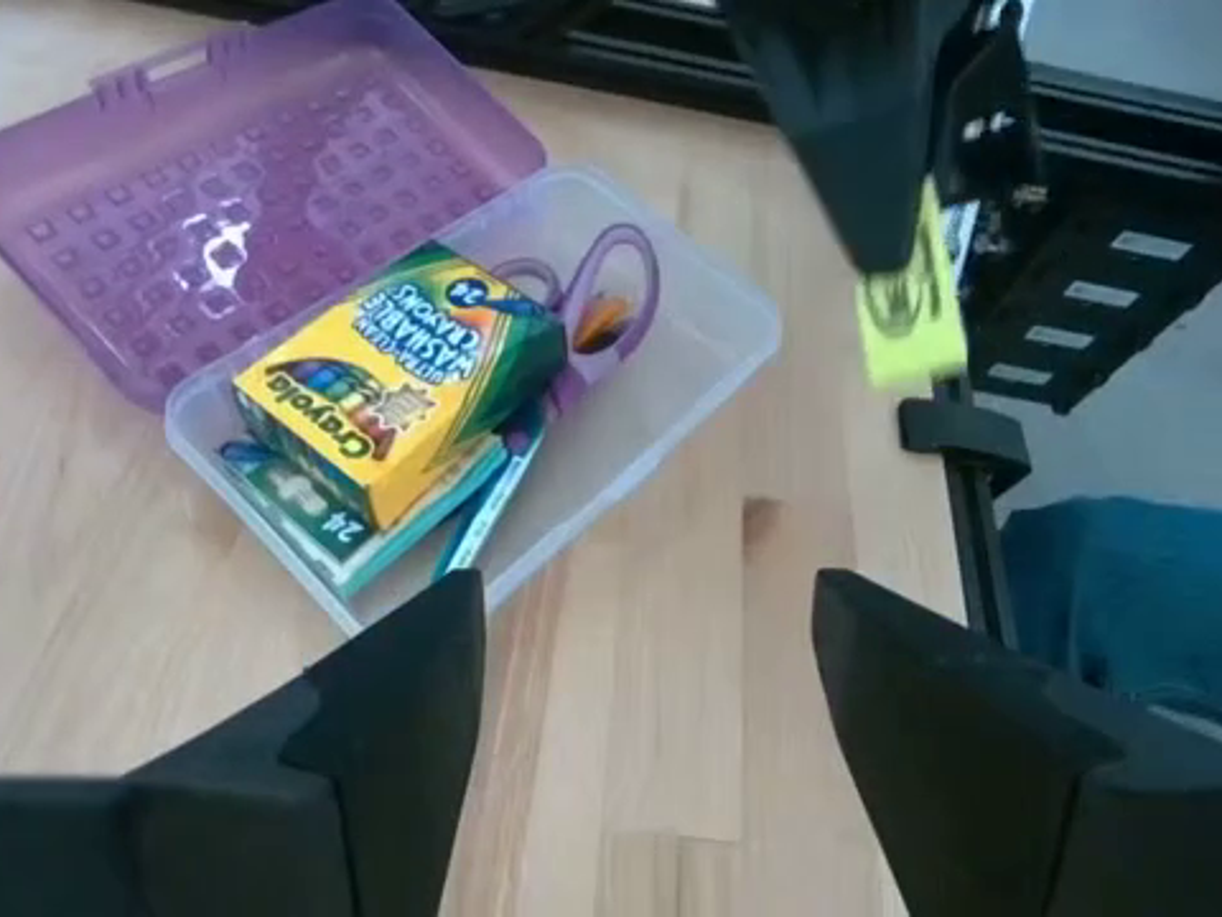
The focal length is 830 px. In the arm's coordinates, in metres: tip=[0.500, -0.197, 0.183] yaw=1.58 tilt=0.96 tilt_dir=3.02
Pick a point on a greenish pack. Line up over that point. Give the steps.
Greenish pack: pixel (301, 497)
Where the gripper would land: (515, 847)
Gap right in the picture ≈ -0.079 m
Gap up in the picture ≈ 0.101 m
Picture right, in the arm's axes = (cos(yaw), sin(yaw)) = (cos(1.58), sin(1.58)) = (-0.009, 1.000)
Picture up, in the arm's axes = (-sin(yaw), cos(yaw)) = (-1.000, -0.009)
Move = gap right × picture right + gap up × picture up = -0.079 × (-0.009, 1.000) + 0.101 × (-1.000, -0.009) = (-0.100, -0.080) m
Goal = tip + move = (0.500, -0.197) + (-0.100, -0.080) = (0.400, -0.277) m
Distance to move = √((-0.100)² + (-0.080)²) = 0.128 m
Lined up before the move (within 0.02 m)? 0.128 ≥ 0.02, so no
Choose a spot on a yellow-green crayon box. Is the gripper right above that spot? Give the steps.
Yellow-green crayon box: pixel (395, 383)
Where the gripper would land: (515, 847)
Gap right in the picture ≈ -0.053 m
Gap up in the picture ≈ 0.139 m
Picture right, in the arm's axes = (cos(yaw), sin(yaw)) = (cos(1.58), sin(1.58)) = (-0.009, 1.000)
Picture up, in the arm's axes = (-sin(yaw), cos(yaw)) = (-1.000, -0.009)
Move = gap right × picture right + gap up × picture up = -0.053 × (-0.009, 1.000) + 0.139 × (-1.000, -0.009) = (-0.139, -0.054) m
Goal = tip + move = (0.500, -0.197) + (-0.139, -0.054) = (0.361, -0.251) m
Distance to move = √((-0.139)² + (-0.054)²) = 0.149 m
Lined up (within 0.02 m)? 0.149 ≥ 0.02, so no
